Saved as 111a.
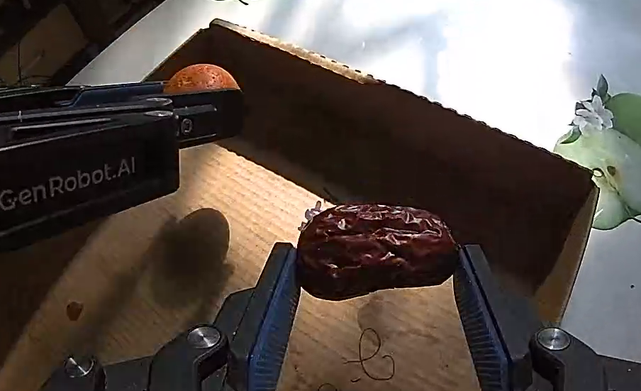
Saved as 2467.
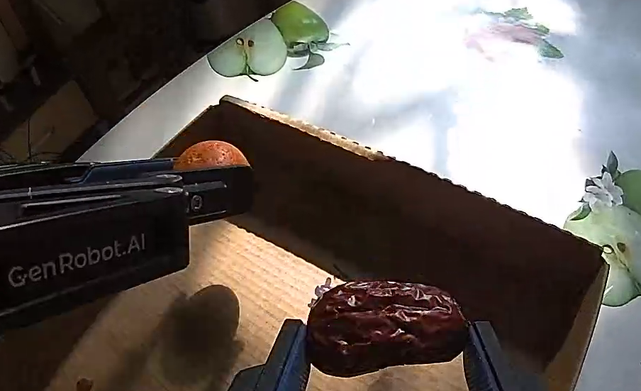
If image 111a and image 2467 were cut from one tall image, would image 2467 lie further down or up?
up
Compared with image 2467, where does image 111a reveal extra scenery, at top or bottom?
bottom
